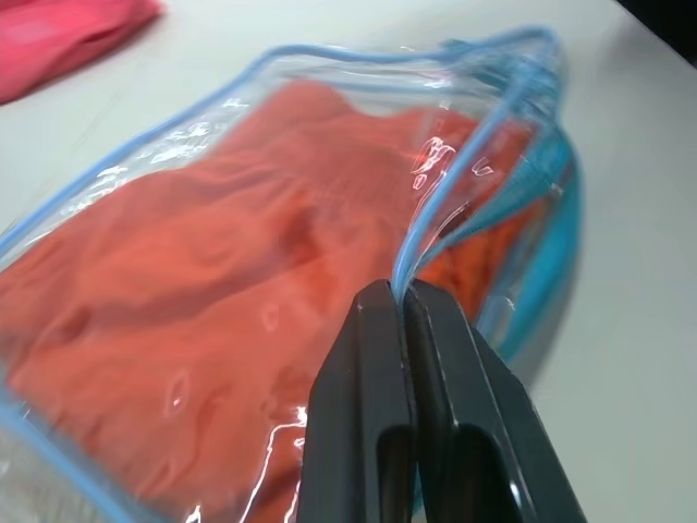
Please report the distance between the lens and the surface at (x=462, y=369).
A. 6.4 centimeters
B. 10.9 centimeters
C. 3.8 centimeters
A
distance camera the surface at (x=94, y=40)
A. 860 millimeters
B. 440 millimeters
B
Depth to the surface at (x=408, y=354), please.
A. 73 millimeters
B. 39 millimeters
A
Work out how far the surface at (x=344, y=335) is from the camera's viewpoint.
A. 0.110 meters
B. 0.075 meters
B
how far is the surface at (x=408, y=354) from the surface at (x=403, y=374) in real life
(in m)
0.010 meters
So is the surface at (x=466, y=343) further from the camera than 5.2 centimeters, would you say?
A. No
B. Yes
B
